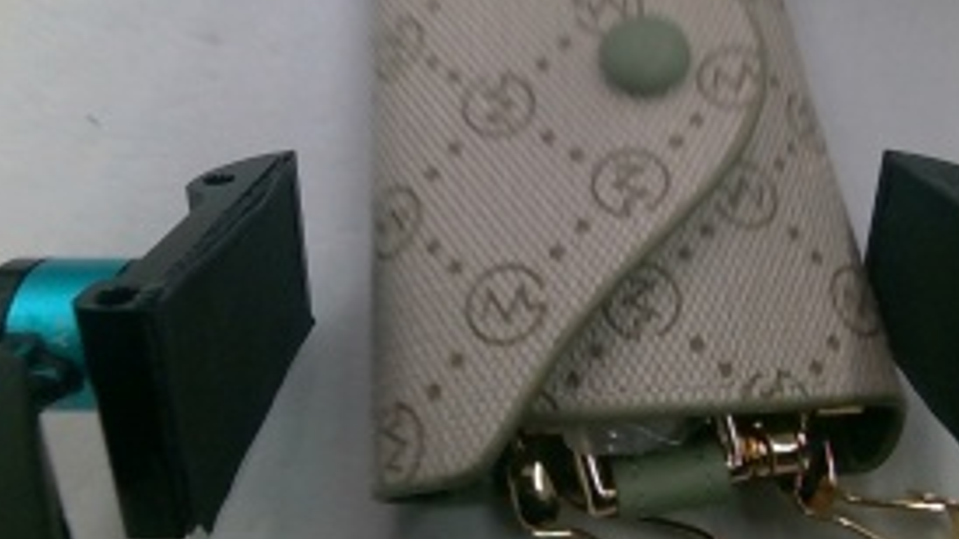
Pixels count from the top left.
Input: Estimate the green snap button located at (642,54)'s real width, not how big it looks in the image. [m]
Output: 0.013
Input: Estimate, in the real 3D scene, the distance from the green snap button located at (642,54) to the beige key pouch located at (600,138). [m]
Output: 0.014
